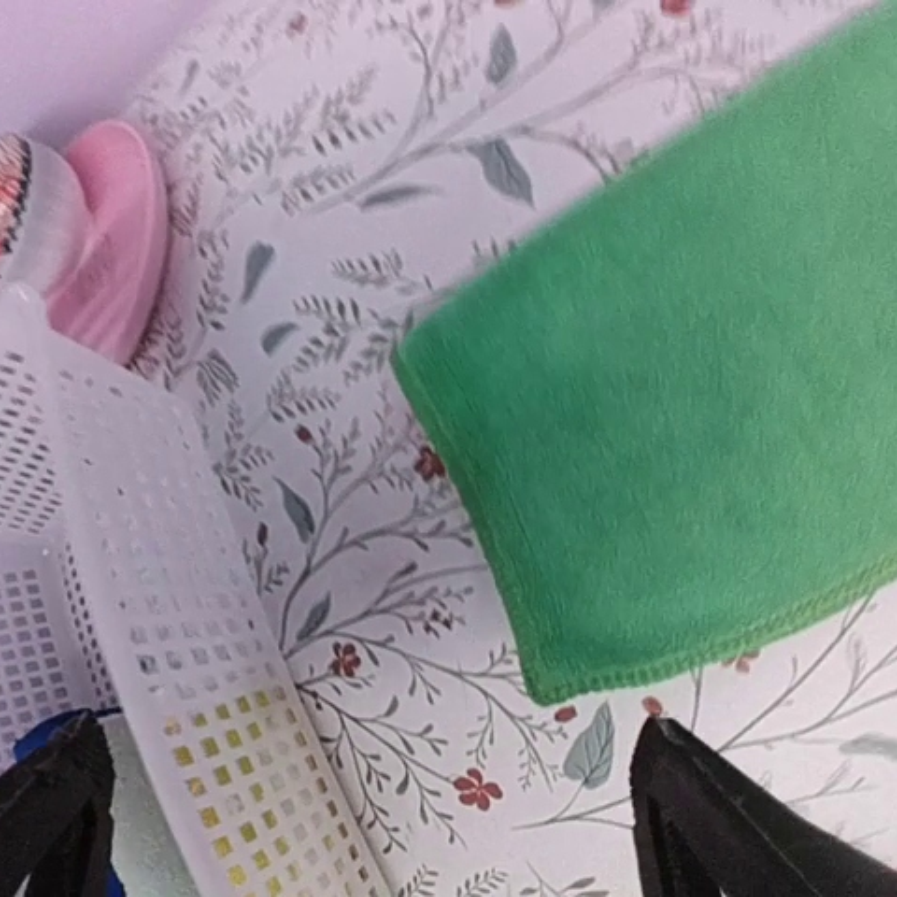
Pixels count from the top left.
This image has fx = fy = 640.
What offset, measured in the gripper's frame, separates the fingertips from the towel near (x=697, y=410)? A rough figure will do.
100 millimetres to the right / 19 millimetres up / 102 millimetres forward

